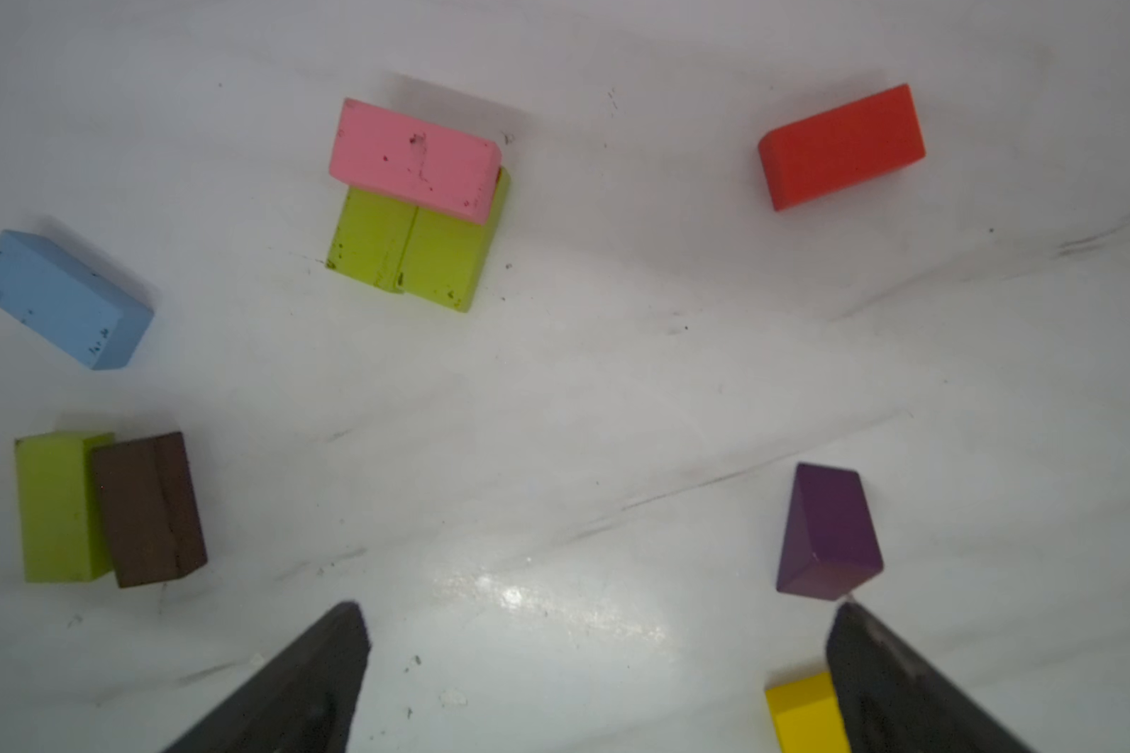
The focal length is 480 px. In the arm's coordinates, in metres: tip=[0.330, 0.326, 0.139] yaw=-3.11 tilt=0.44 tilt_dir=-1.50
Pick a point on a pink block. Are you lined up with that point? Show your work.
Pink block: pixel (414, 159)
Going straight down, the gripper lands at: (595, 465)
Error right in the image: about -0.069 m
Error up in the image: about 0.120 m
Image right, in the arm's axes = (cos(yaw), sin(yaw)) = (cos(-3.11), sin(-3.11)) = (-1.000, -0.032)
Image up, in the arm's axes = (-sin(yaw), cos(yaw)) = (0.032, -1.000)
Move = error right * image right + error up * image up = -0.069 * (-1.000, -0.032) + 0.120 * (0.032, -1.000) = (0.073, -0.118) m
New position = tip + move = (0.330, 0.326) + (0.073, -0.118) = (0.403, 0.208) m
Distance to move = sqrt(0.073^2 + (-0.118)^2) = 0.139 m
Lined up (within 0.02 m)? 0.139 >= 0.02, so no
